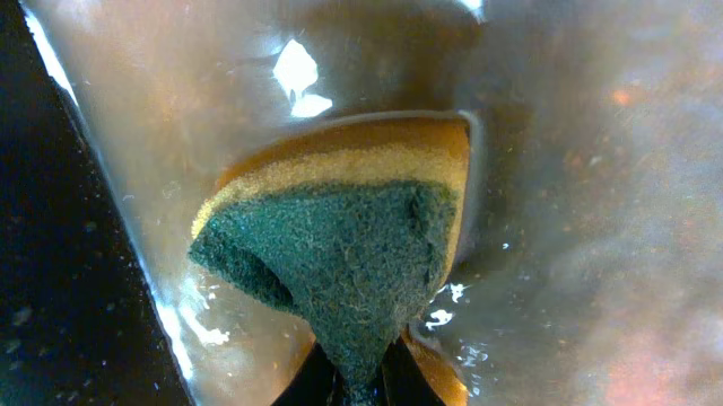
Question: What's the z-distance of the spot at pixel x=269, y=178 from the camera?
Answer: 8.0 centimetres.

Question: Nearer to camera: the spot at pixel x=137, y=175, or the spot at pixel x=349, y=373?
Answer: The spot at pixel x=349, y=373.

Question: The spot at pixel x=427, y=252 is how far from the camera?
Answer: 7.4 centimetres.

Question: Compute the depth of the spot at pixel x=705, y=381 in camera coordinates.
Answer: 10.1 centimetres.

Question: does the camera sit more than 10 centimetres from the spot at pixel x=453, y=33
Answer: No.

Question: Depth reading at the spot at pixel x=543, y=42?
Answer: 7.2 centimetres.

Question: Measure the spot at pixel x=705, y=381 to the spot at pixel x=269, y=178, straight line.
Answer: 13.0 centimetres.

